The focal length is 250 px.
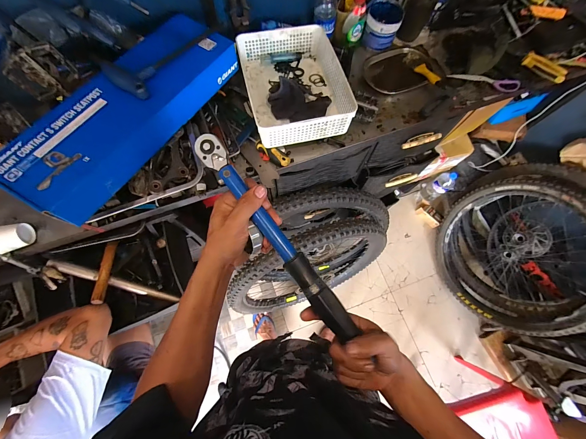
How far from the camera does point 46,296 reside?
691 mm

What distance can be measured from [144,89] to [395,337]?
4.726 ft

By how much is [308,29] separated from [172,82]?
0.42 metres

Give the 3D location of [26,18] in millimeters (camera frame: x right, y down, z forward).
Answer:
(-510, -386, 486)

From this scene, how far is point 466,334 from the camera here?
1308 mm

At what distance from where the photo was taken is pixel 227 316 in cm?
130.6

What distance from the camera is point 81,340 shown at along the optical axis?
23.65 inches

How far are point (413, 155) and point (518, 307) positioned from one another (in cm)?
85.9

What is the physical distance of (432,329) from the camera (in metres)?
1.33

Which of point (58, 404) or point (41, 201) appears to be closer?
point (41, 201)

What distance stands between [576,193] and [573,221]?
13.7 centimetres

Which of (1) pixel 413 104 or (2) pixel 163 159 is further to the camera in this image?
(1) pixel 413 104

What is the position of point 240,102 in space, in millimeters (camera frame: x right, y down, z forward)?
(-147, -328, 707)

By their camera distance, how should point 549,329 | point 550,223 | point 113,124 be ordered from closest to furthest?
point 113,124
point 549,329
point 550,223

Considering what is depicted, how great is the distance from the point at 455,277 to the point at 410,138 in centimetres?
91.6

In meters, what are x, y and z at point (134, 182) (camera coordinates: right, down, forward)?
(-0.327, -0.076, 0.521)

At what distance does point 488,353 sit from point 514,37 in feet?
4.44

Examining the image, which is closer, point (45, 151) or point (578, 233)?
point (45, 151)

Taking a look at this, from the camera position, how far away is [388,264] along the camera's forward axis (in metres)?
1.41

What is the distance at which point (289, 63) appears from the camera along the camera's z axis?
29.38 inches

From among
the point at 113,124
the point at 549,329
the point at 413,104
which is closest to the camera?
the point at 113,124

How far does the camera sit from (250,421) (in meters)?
0.27

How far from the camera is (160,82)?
0.52 meters
